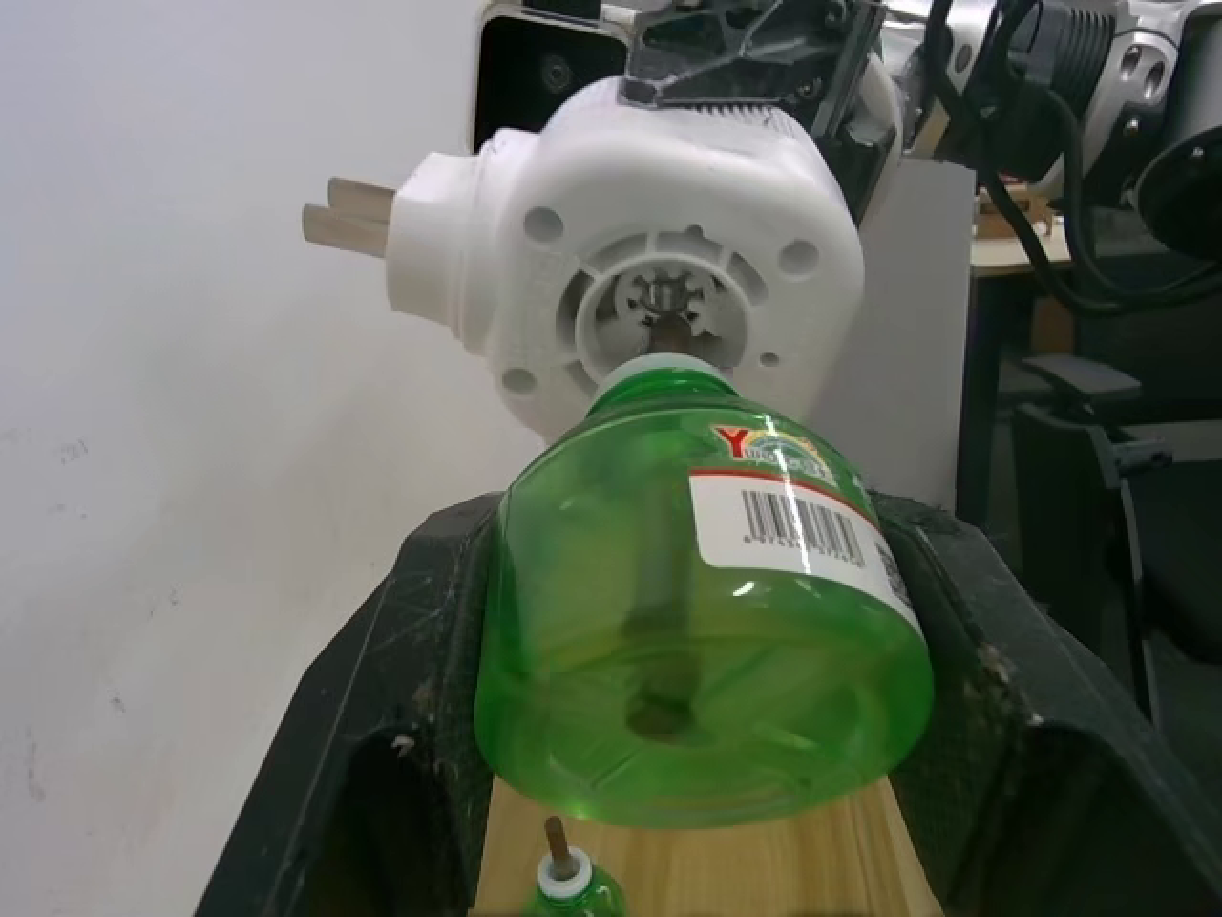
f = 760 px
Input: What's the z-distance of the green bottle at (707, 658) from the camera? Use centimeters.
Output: 6.3 cm
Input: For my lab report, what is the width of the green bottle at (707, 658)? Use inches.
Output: 1.6 in
